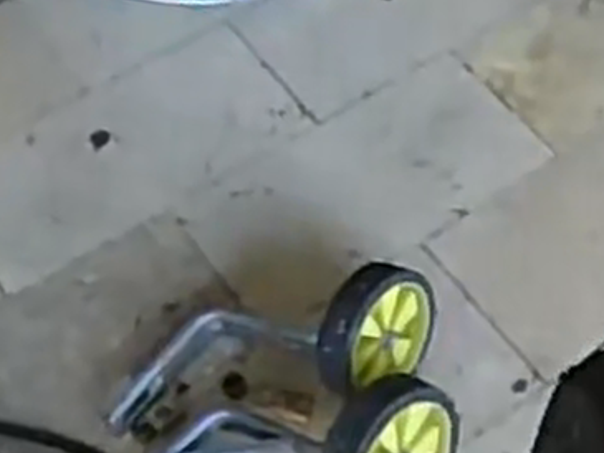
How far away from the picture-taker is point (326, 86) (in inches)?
42.17

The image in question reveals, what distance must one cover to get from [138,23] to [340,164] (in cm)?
24.3

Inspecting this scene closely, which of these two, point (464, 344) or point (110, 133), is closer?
point (464, 344)

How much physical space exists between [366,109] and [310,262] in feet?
0.525

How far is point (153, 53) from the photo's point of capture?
3.624ft

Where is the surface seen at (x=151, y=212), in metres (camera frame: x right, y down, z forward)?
(-0.123, -0.012, 0.994)

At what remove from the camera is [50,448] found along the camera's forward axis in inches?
35.40

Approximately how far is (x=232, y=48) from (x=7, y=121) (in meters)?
0.210

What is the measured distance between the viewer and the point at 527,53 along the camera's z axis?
3.566 feet

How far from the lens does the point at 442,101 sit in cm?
106.2

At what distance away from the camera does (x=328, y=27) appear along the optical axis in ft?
3.633

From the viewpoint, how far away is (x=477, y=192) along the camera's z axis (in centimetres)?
101.5

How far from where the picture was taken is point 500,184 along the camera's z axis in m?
1.020

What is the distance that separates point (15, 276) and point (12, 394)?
99 millimetres

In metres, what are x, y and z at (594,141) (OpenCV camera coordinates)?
(0.251, -0.073, 1.037)

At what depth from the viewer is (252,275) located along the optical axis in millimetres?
974

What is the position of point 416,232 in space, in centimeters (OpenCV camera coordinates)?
(9.3, 0.4, 99.1)

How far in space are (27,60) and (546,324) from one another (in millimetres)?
513

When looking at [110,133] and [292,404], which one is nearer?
[292,404]

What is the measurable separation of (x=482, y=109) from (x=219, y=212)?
24.9 centimetres
